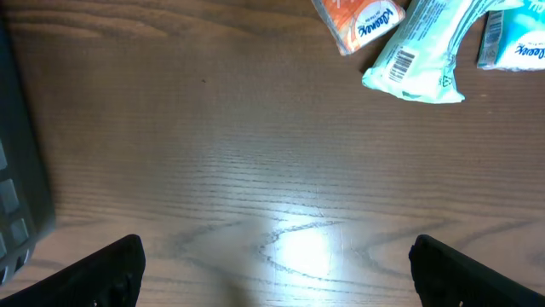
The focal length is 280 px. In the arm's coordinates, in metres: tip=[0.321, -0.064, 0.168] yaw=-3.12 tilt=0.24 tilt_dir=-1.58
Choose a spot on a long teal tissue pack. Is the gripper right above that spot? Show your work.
Long teal tissue pack: at (422, 51)
Where the gripper would land: (272, 149)
Gap right in the image ≈ 0.114 m
Gap up in the image ≈ 0.086 m
Image right, in the arm's axes = (cos(yaw), sin(yaw)) = (cos(-3.12), sin(-3.12)) = (-1.000, -0.022)
Image up, in the arm's axes = (-sin(yaw), cos(yaw)) = (0.022, -1.000)
Move = gap right * image right + gap up * image up = 0.114 * (-1.000, -0.022) + 0.086 * (0.022, -1.000) = (-0.112, -0.089) m
Target = tip + move = (0.321, -0.064) + (-0.112, -0.089) = (0.209, -0.153) m
Distance to move = sqrt((-0.112)^2 + (-0.089)^2) = 0.143 m
Lined up (within 0.02 m)? 0.143 >= 0.02, so no
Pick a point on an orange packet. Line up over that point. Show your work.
Orange packet: at (357, 21)
Where the gripper would land: (272, 149)
Gap right in the image ≈ 0.064 m
Gap up in the image ≈ 0.107 m
Image right, in the arm's axes = (cos(yaw), sin(yaw)) = (cos(-3.12), sin(-3.12)) = (-1.000, -0.022)
Image up, in the arm's axes = (-sin(yaw), cos(yaw)) = (0.022, -1.000)
Move = gap right * image right + gap up * image up = 0.064 * (-1.000, -0.022) + 0.107 * (0.022, -1.000) = (-0.062, -0.108) m
Target = tip + move = (0.321, -0.064) + (-0.062, -0.108) = (0.259, -0.172) m
Distance to move = sqrt((-0.062)^2 + (-0.108)^2) = 0.125 m
Lined up before the move (within 0.02 m)? 0.125 >= 0.02, so no
